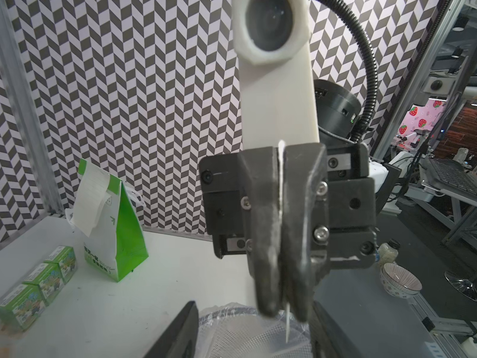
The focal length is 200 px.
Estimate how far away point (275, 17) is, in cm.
9.6
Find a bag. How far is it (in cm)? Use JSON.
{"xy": [115, 246], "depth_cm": 44.5}
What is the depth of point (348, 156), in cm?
11.7
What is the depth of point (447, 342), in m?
0.55
